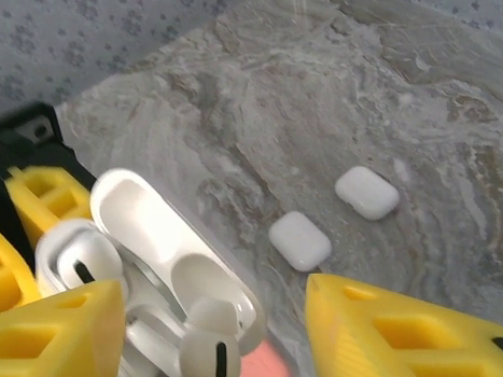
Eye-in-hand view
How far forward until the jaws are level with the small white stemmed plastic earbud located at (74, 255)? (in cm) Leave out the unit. 1.4
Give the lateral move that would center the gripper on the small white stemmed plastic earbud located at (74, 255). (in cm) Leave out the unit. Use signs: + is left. +3.5
